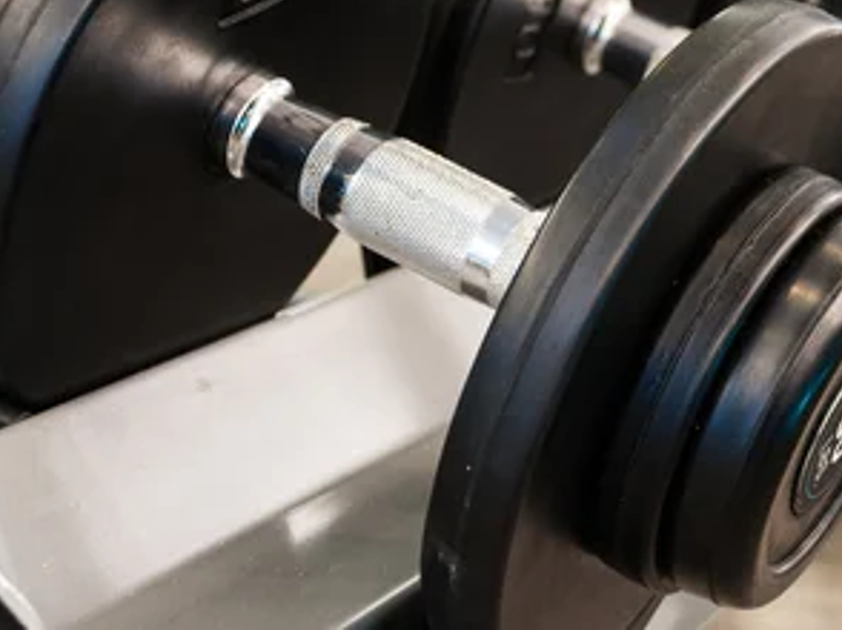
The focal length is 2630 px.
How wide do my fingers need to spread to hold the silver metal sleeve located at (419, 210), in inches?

1.6 inches

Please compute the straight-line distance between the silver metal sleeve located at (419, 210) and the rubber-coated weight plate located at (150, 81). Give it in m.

0.104 metres

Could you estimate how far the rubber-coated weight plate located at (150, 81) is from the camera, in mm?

920 millimetres

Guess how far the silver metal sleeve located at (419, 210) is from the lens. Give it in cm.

93.2 centimetres

